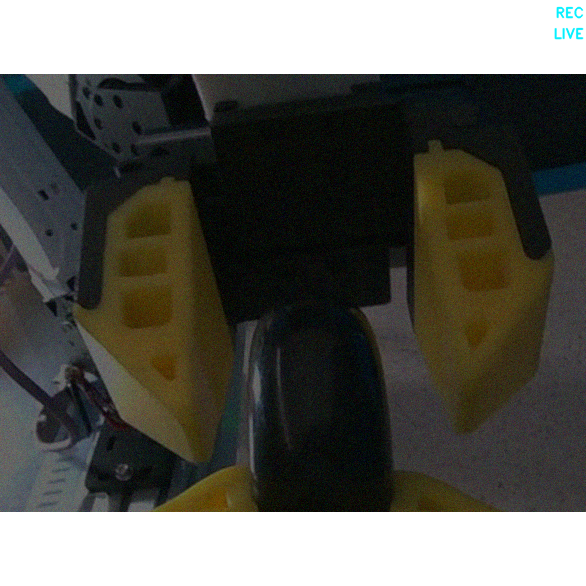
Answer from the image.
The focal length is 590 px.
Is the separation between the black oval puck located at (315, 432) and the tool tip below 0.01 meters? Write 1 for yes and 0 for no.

0

